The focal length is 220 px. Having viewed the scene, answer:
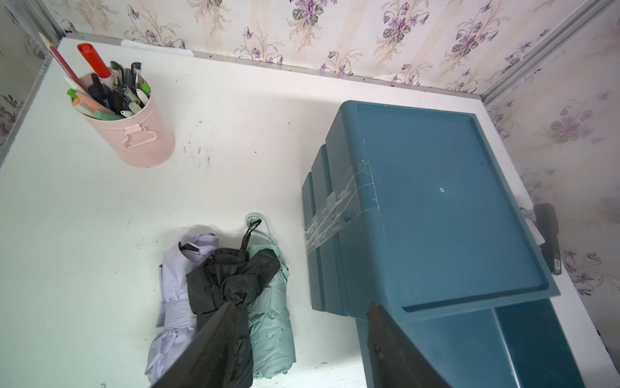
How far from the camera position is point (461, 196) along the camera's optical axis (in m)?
0.227

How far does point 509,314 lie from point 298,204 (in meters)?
0.323

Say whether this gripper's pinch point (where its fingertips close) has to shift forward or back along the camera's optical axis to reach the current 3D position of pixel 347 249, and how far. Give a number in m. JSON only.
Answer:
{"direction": "forward", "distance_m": 0.130}

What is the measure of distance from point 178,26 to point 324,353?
682 millimetres

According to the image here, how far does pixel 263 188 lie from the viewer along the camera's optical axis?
0.423m

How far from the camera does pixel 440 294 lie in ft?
0.589

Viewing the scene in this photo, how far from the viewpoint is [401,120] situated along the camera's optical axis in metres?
0.248

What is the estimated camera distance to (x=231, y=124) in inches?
18.15

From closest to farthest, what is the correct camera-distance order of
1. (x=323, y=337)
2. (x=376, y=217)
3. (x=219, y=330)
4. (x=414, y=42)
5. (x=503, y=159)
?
(x=219, y=330) < (x=376, y=217) < (x=323, y=337) < (x=414, y=42) < (x=503, y=159)

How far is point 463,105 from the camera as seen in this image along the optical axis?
685 millimetres

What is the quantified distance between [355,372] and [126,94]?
49.5 cm

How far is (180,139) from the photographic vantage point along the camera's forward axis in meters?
0.421

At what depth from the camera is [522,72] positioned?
65.9 cm

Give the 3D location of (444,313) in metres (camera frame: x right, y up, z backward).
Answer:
(0.109, -0.090, -0.171)

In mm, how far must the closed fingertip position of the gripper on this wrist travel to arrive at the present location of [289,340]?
243

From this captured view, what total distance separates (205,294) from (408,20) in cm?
68.7

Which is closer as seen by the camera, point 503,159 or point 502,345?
point 502,345

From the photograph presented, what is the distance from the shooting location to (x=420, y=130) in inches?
9.80

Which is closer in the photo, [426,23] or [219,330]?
[219,330]

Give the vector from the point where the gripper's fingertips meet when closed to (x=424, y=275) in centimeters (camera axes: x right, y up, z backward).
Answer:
(10.0, -1.6, -8.8)

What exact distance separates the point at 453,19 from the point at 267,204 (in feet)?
2.067

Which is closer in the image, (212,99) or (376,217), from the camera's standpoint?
(376,217)

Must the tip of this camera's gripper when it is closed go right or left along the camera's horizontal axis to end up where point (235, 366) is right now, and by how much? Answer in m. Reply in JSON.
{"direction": "left", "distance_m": 0.027}

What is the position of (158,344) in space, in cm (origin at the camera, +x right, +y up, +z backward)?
(-17.3, -16.8, -25.5)

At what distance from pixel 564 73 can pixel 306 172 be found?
2.489ft

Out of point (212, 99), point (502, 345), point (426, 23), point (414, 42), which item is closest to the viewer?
point (502, 345)

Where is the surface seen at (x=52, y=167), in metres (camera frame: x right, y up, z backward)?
(-0.409, 0.037, -0.350)
